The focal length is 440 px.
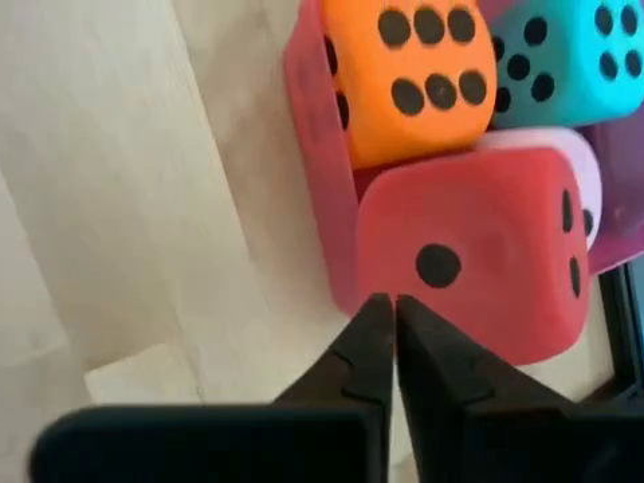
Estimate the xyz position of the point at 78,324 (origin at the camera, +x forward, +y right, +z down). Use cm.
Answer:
(21.6, -11.5, 3.9)

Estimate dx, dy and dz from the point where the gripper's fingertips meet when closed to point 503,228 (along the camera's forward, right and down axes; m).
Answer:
(0.054, 0.050, -0.023)

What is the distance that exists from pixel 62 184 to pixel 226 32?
4.44 inches

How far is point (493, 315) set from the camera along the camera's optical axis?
16.8cm

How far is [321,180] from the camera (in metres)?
0.23

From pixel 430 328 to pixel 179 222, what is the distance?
17.8 cm

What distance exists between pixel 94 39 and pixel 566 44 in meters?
0.25

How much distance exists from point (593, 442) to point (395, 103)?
17.2 centimetres

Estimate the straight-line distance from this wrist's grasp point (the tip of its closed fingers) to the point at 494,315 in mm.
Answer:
78

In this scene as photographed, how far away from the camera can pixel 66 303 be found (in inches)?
8.40

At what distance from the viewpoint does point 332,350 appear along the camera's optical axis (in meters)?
0.07

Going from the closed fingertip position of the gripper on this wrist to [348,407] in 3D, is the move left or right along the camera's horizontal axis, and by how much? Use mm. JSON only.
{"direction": "left", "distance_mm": 17}

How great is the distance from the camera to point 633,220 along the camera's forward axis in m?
0.31

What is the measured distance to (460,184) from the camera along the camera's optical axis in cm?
16.8

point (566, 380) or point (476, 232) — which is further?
point (566, 380)

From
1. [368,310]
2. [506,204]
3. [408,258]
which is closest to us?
[368,310]

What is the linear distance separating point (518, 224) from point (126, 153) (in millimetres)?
184

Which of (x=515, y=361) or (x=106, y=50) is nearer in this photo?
(x=515, y=361)

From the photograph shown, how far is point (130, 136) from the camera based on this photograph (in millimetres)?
222

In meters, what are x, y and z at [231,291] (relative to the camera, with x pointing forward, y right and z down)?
(0.244, -0.049, 0.027)

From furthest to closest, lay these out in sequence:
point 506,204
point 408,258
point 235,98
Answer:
point 235,98 > point 408,258 > point 506,204

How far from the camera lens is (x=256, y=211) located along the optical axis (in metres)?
0.25

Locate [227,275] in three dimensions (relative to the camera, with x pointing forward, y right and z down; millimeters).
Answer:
(243, -51, 19)

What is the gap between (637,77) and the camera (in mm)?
246

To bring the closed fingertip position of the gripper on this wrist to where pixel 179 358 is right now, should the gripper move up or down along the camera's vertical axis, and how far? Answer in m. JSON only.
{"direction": "down", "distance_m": 0.043}

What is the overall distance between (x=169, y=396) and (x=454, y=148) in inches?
7.53

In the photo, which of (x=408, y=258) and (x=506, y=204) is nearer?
(x=506, y=204)
